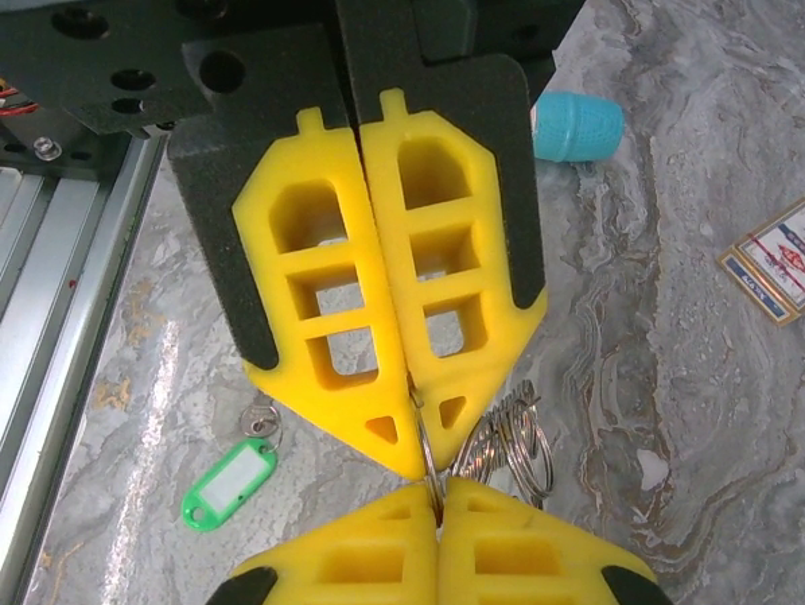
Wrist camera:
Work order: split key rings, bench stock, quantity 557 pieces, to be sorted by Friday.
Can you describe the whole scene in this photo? Two pairs of yellow fingers with black mounts meet tip to tip above a grey, marble-patterned surface, with silvery wire rings or coils beside them. A green key tag with a ring lies to the left, while a blue thimble-like object and a small decorated box are on the right. Metal rails run along the left edge.
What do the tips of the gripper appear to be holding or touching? The gripper tips appear to be holding a thin, shiny metal ring or loop of wire.
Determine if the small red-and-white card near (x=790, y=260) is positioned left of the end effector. No.
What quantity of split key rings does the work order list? 557 pieces
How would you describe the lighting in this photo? Bright, with some glare on the surface
